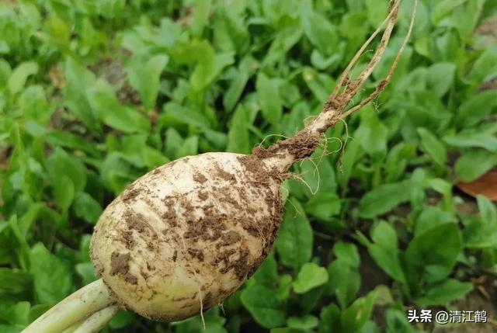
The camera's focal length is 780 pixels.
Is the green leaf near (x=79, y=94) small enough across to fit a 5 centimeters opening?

Yes

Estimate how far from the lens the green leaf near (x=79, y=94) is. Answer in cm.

About 66.1 centimeters

